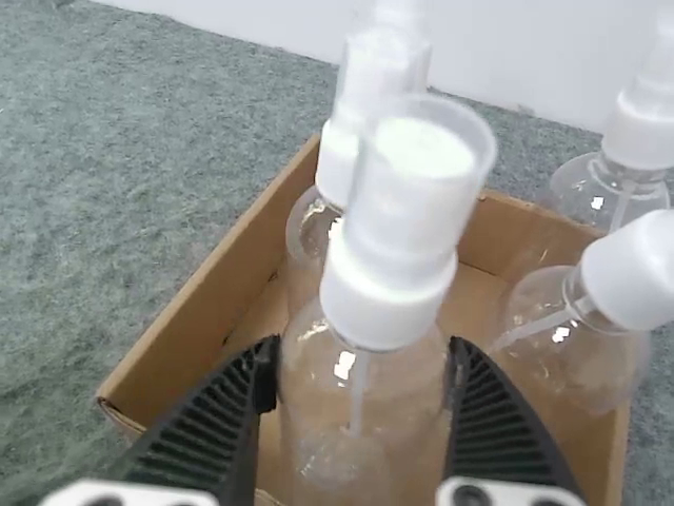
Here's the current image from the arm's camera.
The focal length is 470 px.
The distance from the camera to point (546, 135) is 337 mm.
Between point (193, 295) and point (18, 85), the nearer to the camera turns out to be point (193, 295).
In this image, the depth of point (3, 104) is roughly 294 mm.
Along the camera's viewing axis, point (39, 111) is 293 mm out.
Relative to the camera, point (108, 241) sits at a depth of 240 mm.
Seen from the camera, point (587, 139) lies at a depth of 340 mm.
